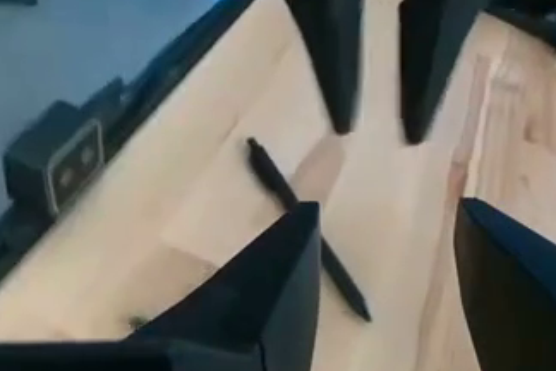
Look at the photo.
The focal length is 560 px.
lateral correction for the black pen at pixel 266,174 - left
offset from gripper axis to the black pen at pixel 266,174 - left 5.6 cm / down 10.5 cm
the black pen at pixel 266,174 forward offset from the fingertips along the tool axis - 24.5 cm
